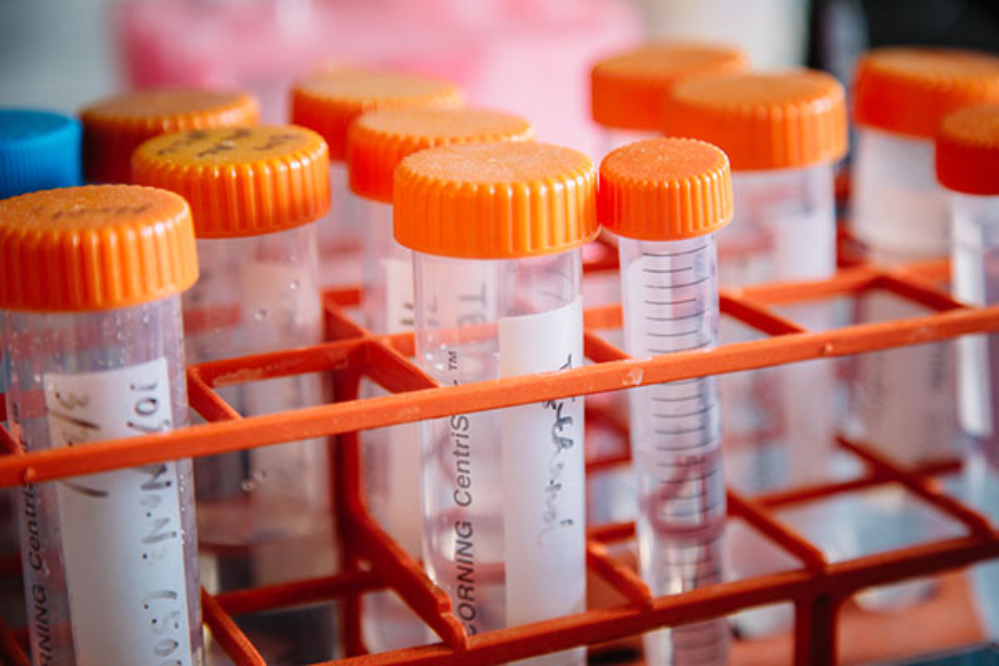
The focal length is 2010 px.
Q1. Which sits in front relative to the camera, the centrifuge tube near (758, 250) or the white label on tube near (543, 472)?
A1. The white label on tube.

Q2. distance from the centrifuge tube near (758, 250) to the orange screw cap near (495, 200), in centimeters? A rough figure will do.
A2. 10 centimeters.

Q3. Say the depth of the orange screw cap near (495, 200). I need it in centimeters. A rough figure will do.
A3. 32 centimeters.

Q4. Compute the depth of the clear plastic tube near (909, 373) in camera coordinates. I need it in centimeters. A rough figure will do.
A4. 43 centimeters.

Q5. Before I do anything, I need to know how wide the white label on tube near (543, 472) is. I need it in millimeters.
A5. 13 millimeters.

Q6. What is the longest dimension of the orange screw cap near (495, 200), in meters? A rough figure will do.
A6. 0.03 meters.

